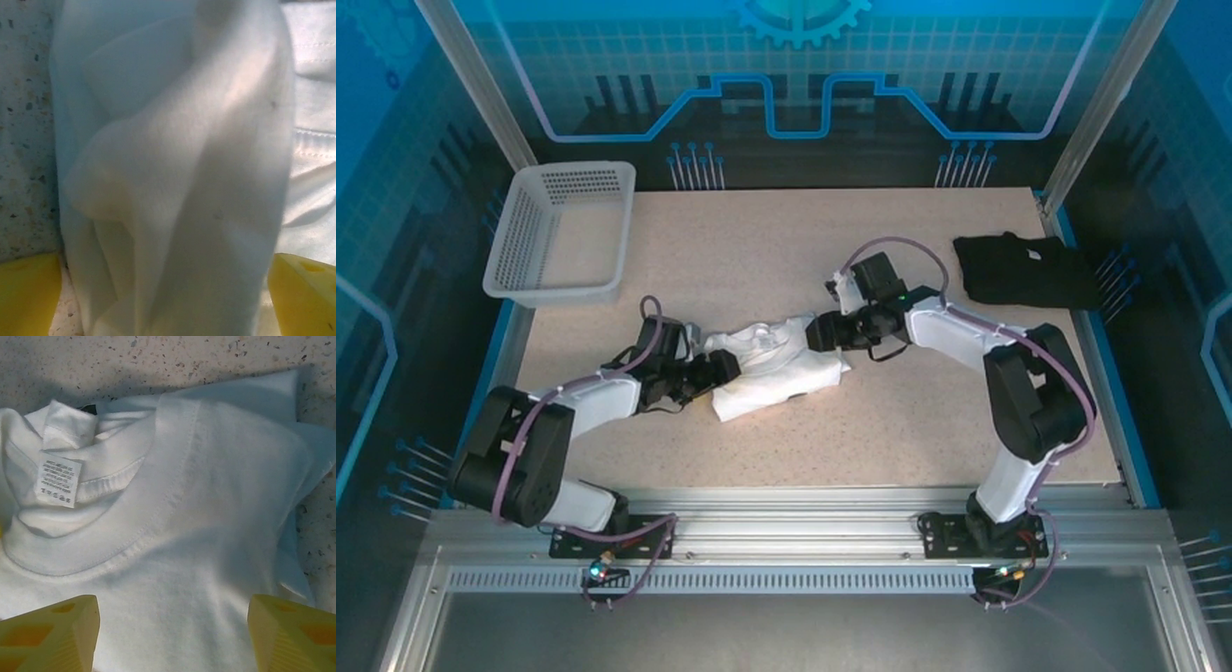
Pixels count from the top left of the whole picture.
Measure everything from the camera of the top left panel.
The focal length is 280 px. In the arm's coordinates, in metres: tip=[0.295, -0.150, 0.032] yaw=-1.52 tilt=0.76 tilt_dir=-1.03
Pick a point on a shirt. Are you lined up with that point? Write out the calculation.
Shirt: at (174, 173)
Where the gripper would land if lowered straight down: (164, 266)
Error right in the picture ≈ -0.007 m (measured in the arm's xy plane; from this camera angle, the point appears right of the landing spot)
Error up in the picture ≈ 0.034 m
Picture right, in the arm's axes = (cos(yaw), sin(yaw)) = (cos(-1.52), sin(-1.52)) = (0.051, -0.999)
Picture up, in the arm's axes = (-sin(yaw), cos(yaw)) = (0.999, 0.051)
Move = error right × picture right + error up × picture up = -0.007 × (0.051, -0.999) + 0.034 × (0.999, 0.051) = (0.034, 0.009) m
New position = tip + move = (0.295, -0.150) + (0.034, 0.009) = (0.329, -0.141) m
Length of the move = √(0.034² + 0.009²) = 0.035 m
Lined up (within 0.02 m)? 0.035 ≥ 0.02, so no
